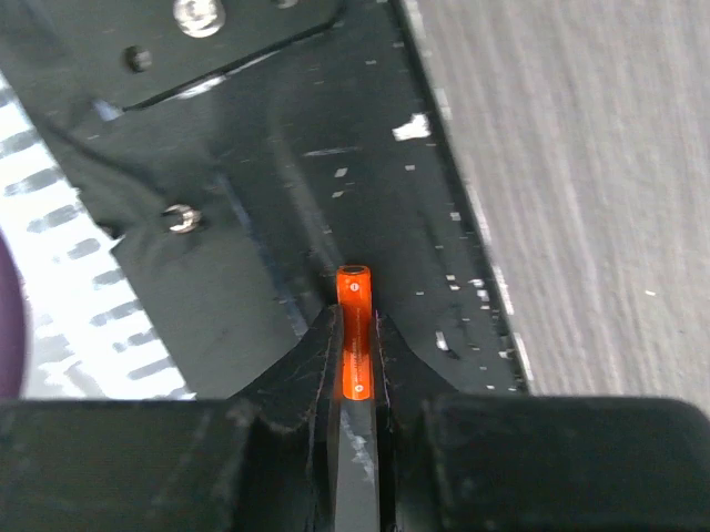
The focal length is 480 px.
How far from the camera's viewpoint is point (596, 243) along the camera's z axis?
0.151m

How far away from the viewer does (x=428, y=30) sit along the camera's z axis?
0.426 ft

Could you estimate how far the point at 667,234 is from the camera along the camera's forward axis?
151mm

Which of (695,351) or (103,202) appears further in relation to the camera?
(695,351)

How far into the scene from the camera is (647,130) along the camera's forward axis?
0.140 m

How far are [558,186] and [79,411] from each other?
142 mm

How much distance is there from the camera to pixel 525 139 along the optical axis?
140 mm

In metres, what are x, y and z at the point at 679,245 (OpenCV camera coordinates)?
(0.105, -0.007, 0.152)

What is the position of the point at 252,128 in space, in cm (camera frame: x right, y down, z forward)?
(-2.8, -3.8, 13.3)

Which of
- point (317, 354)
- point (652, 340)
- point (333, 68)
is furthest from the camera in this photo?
point (652, 340)

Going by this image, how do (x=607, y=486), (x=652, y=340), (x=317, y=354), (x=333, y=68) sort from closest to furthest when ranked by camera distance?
(x=607, y=486), (x=317, y=354), (x=333, y=68), (x=652, y=340)

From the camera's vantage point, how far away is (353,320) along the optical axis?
0.463 feet

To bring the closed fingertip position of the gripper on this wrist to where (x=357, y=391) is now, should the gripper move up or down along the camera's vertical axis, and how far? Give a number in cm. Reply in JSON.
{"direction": "down", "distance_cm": 2.1}

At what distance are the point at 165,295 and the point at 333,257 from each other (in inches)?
2.05

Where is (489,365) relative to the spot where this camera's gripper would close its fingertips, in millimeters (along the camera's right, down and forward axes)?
(45, 17, 13)

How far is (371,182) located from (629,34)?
3.27 inches

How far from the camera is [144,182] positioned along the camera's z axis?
0.441ft

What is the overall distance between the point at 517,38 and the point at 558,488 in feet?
0.429

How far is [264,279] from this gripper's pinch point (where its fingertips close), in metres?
0.031

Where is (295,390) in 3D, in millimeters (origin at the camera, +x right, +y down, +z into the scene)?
(-10, 22, 83)

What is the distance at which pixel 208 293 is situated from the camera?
0.147 m

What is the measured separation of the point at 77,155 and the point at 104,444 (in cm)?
12.3

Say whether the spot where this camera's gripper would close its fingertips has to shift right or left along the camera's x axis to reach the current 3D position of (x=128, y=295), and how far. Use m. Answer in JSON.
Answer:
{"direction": "left", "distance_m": 0.070}

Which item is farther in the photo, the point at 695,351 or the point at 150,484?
the point at 695,351

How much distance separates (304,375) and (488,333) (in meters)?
0.086

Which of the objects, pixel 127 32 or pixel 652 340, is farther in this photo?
pixel 652 340

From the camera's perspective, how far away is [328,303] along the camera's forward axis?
15.1cm
